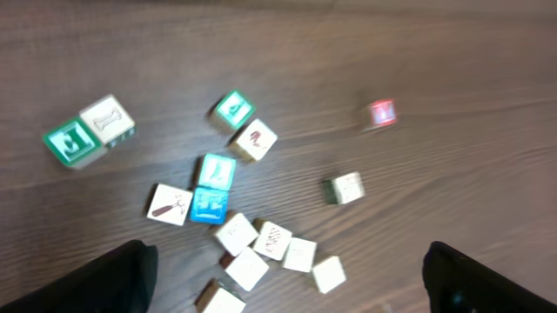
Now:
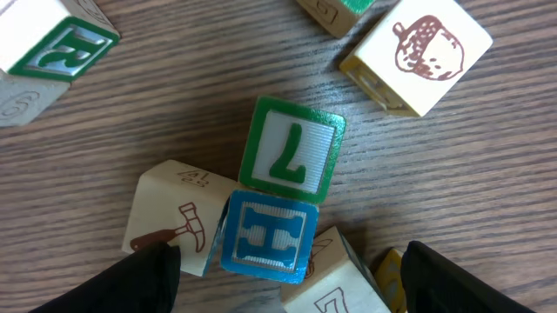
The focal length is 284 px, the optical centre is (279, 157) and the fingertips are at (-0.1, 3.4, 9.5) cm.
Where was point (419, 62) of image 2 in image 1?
[256, 143]
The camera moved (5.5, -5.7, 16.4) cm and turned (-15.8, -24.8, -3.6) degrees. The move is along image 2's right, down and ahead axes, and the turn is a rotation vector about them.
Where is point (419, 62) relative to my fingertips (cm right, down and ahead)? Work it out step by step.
In image 1: (256, 143)
Lens distortion: small
Corrected for the turn = (256, 143) rotated by (15.8, 24.8, 3.6) degrees = (390, 59)
Disparity in x = 390 - 419 = -29 px
Pixels from centre = 390 - 279 = 111 px
Depth = (focal length * move right - pixels from centre * move ahead) / disparity = (284 * 5.5 - 111 * 16.4) / (-29) = (1562 - 1820.4) / (-29) = -258.4 / (-29) = 8.9 cm
Right of the camera = (x - centre x) * depth / focal length = (419 - 279) * 8.9 / 284 = 4.4 cm
Down from the camera = (y - centre y) * depth / focal length = (62 - 157) * 8.9 / 284 = -3.0 cm
Offset = (right, down, depth) - fingertips = (4.4, -3.0, 8.9) - (-0.1, 3.4, 9.5) = (4.5, -6.4, -0.6) cm
Between the fingers? no
